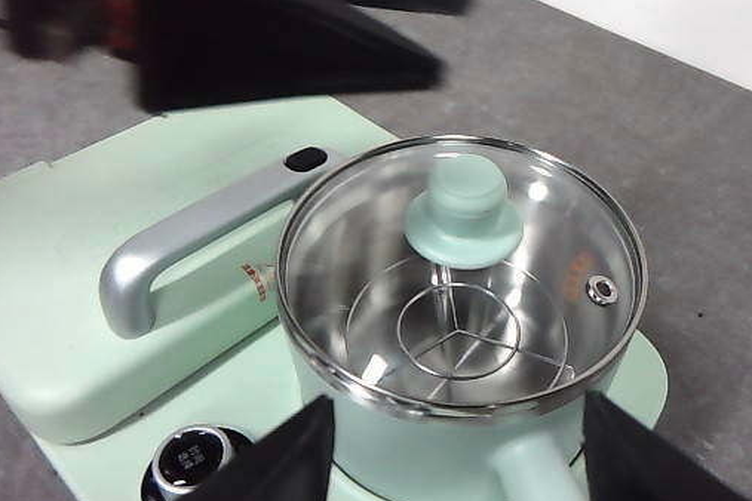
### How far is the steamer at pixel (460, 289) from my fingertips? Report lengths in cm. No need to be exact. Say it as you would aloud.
twenty-one centimetres

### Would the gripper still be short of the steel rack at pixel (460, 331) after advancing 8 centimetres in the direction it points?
yes

